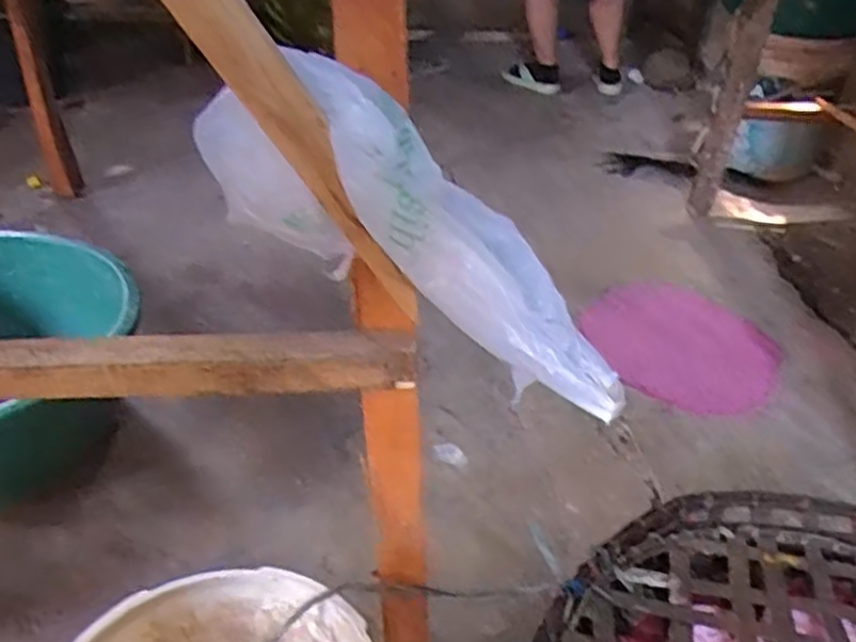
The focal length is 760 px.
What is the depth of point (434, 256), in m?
0.375
